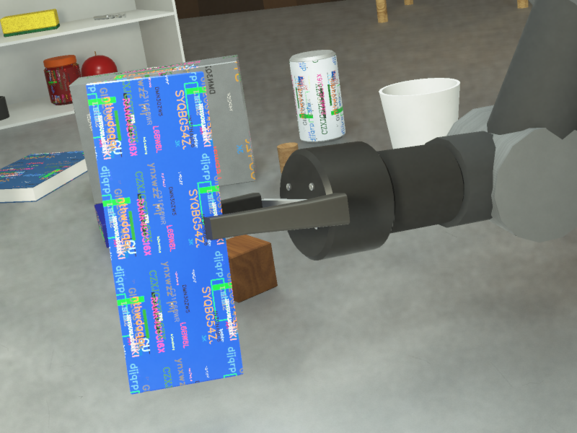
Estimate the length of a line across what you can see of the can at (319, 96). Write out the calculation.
Real size ~ 6.3 cm
Edge pixels: (295, 99), (340, 94)
Apparent size = sqrt((340 - 295)**2 + (99 - 94)**2) = 45 px
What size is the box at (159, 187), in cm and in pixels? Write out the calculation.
Real size ~ 18.2 cm
Edge pixels: (144, 78), (188, 384)
Apparent size = sqrt((188 - 144)**2 + (384 - 78)**2) = 309 px
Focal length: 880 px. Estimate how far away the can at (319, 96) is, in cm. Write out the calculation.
Depth = focal length * real size / apparent size = 880 * 6.3 / 45 = 123.2 cm
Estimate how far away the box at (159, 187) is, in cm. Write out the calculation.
Depth = focal length * real size / apparent size = 880 * 18.2 / 309 = 51.8 cm
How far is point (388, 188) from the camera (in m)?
0.582
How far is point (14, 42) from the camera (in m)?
1.687
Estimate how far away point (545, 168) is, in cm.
62.9
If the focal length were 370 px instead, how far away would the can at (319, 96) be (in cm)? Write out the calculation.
Depth = focal length * real size / apparent size = 370 * 6.3 / 45 = 51.8 cm
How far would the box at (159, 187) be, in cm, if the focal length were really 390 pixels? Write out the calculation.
Depth = focal length * real size / apparent size = 390 * 18.2 / 309 = 23.0 cm
